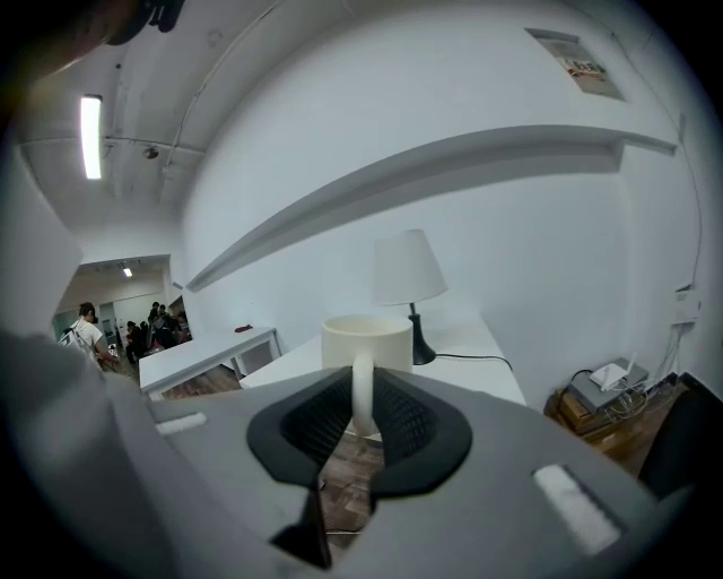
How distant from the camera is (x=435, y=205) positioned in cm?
65.2

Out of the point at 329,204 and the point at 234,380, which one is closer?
the point at 329,204

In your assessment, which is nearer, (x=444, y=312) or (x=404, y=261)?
(x=404, y=261)

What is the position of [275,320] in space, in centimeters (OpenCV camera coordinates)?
(-71.2, 27.1, 123.5)

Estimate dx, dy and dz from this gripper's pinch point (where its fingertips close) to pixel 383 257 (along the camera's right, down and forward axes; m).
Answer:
(0.055, -0.130, 0.338)

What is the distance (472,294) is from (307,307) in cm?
92.4

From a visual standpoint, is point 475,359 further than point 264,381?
No

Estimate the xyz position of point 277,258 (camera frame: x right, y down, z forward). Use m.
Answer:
(-0.624, -0.197, 1.119)

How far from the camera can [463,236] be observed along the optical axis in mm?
628

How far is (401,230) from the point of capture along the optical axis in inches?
28.99

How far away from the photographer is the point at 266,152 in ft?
2.83

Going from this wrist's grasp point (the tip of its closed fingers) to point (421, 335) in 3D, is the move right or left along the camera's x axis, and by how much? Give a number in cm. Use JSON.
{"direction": "right", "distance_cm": 16.9}

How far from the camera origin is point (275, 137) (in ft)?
2.68

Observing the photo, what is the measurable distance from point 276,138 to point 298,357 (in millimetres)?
1288

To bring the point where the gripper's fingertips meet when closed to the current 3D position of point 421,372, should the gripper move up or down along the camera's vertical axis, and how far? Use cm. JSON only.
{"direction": "down", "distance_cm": 17.1}

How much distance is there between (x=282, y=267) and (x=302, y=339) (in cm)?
52.5

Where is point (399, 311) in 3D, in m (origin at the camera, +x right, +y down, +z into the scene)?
(0.163, 0.122, 0.807)

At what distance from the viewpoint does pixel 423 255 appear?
393mm

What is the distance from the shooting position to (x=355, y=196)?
0.80 meters

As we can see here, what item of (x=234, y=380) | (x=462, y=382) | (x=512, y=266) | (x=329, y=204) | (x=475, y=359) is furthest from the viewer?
(x=234, y=380)

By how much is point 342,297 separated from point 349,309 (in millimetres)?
73

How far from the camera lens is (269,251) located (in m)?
1.15

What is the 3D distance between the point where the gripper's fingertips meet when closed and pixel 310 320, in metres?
1.04

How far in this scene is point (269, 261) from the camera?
3.815ft

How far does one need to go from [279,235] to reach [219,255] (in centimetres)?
74.3

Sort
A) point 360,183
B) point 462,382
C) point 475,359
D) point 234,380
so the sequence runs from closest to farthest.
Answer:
point 462,382 → point 475,359 → point 360,183 → point 234,380

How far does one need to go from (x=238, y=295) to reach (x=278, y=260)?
749mm
